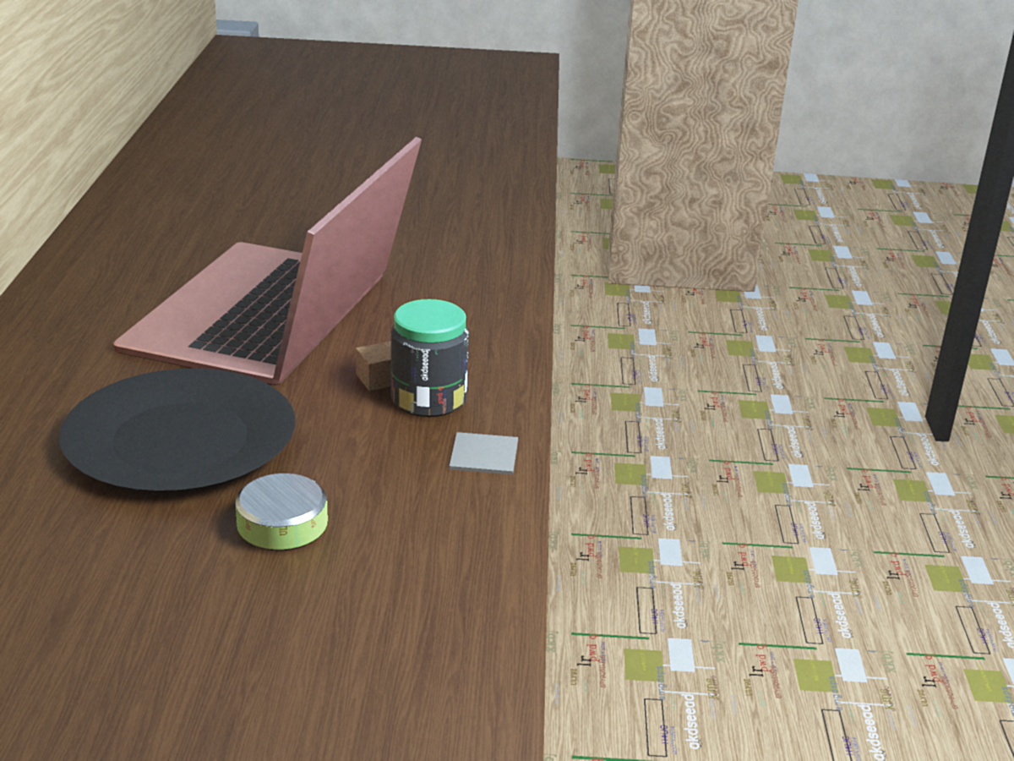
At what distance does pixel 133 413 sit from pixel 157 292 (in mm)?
302

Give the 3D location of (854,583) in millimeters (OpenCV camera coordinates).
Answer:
(673, 393, 2619)

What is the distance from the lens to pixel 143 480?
1.327 m

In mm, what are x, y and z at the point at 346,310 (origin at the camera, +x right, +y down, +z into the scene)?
(-198, -86, 1676)

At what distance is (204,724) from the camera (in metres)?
1.065

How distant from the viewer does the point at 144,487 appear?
1308 mm

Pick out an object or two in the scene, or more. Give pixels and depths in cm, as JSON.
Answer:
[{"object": "laptop", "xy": [260, 284], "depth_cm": 171.4}, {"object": "plate", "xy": [177, 429], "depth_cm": 142.8}]

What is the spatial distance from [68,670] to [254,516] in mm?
219

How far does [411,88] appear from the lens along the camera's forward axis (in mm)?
2467

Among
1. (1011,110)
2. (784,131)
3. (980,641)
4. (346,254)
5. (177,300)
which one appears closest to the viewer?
(346,254)

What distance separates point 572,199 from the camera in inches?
167.53

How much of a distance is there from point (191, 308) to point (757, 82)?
2.159 metres

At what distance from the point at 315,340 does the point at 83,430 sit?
0.303 m

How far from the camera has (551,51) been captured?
439.6cm

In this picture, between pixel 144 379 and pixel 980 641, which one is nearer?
pixel 144 379

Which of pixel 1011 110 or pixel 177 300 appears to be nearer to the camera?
pixel 177 300

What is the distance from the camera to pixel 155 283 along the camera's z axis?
1732 millimetres

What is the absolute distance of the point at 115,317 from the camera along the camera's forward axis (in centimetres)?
164.8
